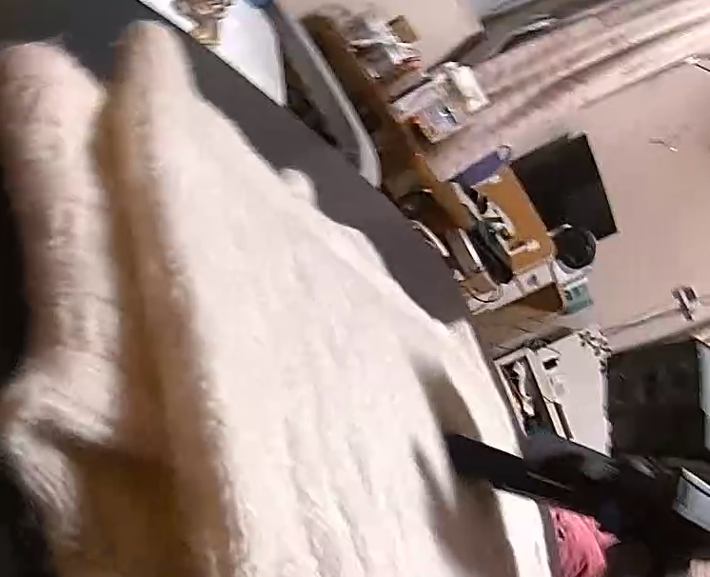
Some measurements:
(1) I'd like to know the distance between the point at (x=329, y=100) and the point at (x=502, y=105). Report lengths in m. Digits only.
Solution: 1.046
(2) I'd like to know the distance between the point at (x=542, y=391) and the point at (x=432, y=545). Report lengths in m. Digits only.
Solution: 2.784
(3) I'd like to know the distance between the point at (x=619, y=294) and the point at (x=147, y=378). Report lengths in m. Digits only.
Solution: 3.297
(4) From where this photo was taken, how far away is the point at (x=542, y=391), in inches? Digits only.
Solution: 111.3
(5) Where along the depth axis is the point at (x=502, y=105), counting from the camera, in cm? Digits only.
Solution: 180.9
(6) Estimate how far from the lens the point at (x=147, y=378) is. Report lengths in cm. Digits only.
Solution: 13.2
